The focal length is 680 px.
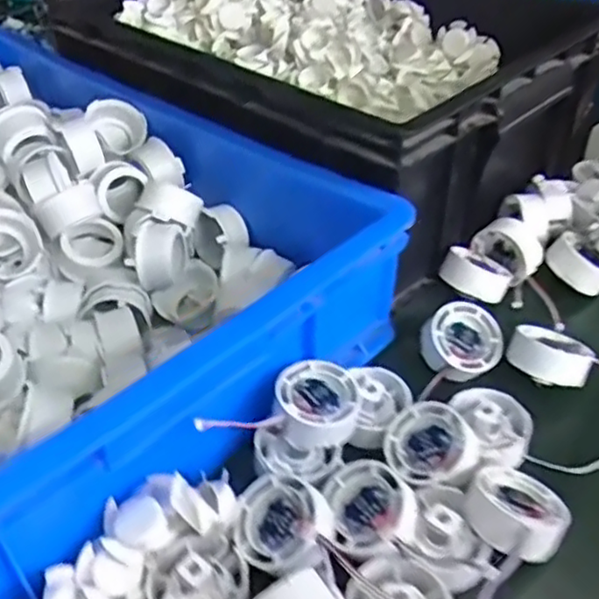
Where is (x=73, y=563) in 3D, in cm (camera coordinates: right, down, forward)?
(-12.3, 14.3, 37.1)

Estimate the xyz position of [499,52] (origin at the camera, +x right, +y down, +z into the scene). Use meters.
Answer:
(0.202, -0.249, 0.691)

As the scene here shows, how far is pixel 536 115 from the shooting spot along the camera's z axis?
59.9 cm

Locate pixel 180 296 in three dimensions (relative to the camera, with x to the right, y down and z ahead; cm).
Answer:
(-9.9, -0.3, 56.8)

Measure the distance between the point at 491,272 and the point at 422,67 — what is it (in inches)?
9.92

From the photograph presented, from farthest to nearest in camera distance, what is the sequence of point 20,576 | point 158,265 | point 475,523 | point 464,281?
point 464,281
point 158,265
point 475,523
point 20,576

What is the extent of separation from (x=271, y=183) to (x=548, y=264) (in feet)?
0.79

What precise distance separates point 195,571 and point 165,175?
33.4cm

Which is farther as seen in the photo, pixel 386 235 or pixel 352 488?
pixel 386 235

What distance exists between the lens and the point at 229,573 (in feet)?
1.27

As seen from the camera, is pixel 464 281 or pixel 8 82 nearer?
pixel 464 281

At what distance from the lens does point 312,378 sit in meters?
0.45

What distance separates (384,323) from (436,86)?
0.945 ft

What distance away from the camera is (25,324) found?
502 mm

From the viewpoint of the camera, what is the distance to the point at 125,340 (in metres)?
0.48

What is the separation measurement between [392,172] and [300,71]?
221 millimetres

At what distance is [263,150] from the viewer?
1.816 ft

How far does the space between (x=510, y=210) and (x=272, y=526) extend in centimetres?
35.8

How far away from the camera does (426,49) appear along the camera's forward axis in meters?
0.69

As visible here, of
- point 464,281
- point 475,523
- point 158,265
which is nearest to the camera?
point 475,523

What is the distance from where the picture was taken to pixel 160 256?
1.674ft

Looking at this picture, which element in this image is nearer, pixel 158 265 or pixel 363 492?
pixel 363 492

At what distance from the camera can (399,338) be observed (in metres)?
0.53
